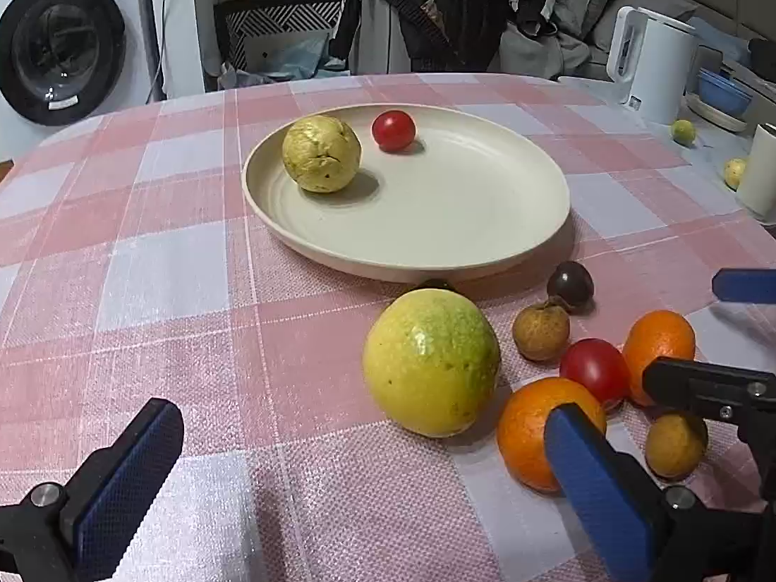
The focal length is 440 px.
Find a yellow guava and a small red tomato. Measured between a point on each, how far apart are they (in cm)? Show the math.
Yellow guava: pixel (321, 154), depth ≈ 23.7 cm
Small red tomato: pixel (395, 130), depth ≈ 29.4 cm
Difference in the image plane ≈ 5.8 cm
Depth difference = 29.4 − 23.7 = 5.7 cm
Distance = √(difference in the image plane² + depth difference²) = √(5.8² + 5.7²) = 8.1 cm
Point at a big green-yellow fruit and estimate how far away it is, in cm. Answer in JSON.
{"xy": [429, 361], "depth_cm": 13.2}
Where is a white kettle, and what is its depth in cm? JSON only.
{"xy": [653, 65], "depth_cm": 61.4}
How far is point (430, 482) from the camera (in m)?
0.139
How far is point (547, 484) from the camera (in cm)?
12.3
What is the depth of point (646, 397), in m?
0.144
